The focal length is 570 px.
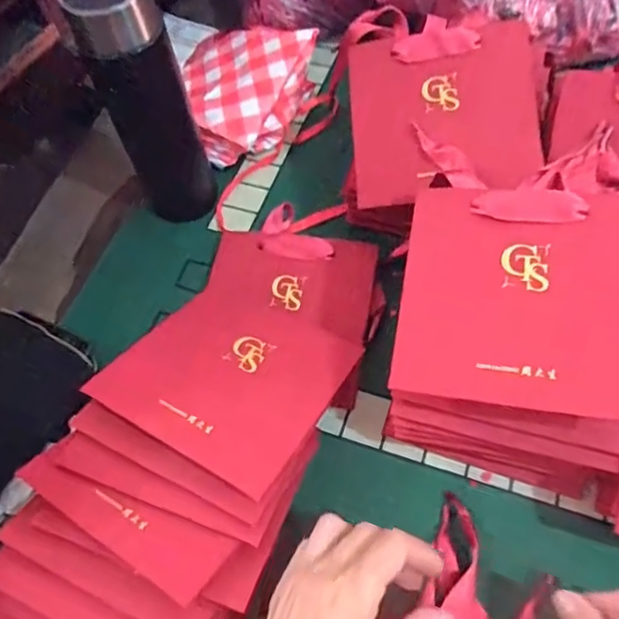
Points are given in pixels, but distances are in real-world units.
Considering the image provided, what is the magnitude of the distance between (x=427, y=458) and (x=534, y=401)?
121 millimetres

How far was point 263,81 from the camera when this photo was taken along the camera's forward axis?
543mm

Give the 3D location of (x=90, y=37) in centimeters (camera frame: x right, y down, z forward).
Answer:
(-14.8, -18.3, 38.4)

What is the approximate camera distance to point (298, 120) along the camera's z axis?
0.58 metres

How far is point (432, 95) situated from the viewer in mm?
448

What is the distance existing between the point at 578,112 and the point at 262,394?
12.36 inches

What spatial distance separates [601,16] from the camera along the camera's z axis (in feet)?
1.83

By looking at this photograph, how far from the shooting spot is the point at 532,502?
396 millimetres

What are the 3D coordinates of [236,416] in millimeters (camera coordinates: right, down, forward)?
(-47, 69, 368)

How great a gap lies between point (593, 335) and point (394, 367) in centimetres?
11.3

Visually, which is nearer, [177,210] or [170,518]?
[170,518]

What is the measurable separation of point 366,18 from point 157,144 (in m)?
0.21

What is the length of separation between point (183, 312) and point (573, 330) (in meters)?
0.28

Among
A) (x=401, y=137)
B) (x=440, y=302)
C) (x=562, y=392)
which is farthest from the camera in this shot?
(x=401, y=137)

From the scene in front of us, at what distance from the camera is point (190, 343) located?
409mm

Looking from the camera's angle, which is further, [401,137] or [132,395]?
[401,137]

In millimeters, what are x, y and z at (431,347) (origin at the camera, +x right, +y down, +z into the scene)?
(72, 23, 335)

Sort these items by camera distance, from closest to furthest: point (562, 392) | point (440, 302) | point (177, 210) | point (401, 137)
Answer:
point (562, 392)
point (440, 302)
point (401, 137)
point (177, 210)

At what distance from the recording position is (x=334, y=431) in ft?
1.40

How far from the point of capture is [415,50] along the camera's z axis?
0.45 meters

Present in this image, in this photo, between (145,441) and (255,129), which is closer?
(145,441)

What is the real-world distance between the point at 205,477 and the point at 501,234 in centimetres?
23.5

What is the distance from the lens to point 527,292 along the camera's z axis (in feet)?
1.11
